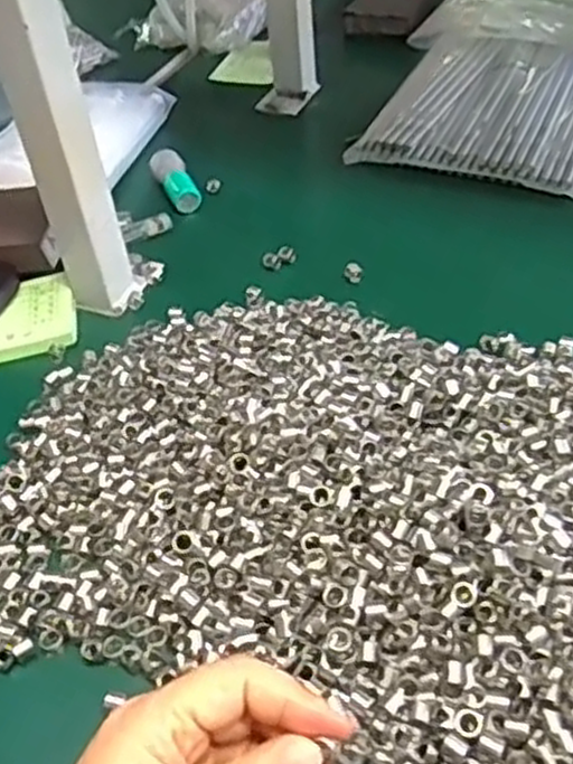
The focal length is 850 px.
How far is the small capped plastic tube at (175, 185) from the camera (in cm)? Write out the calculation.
Endpoints: (157, 151), (195, 211)
Actual span ≈ 5.6 cm
Span in the image = √((195 - 157)² + (211 - 151)²) = 71 px
Depth = focal length × actual span / span in the image = 850 × 5.6 / 71 = 67.0 cm
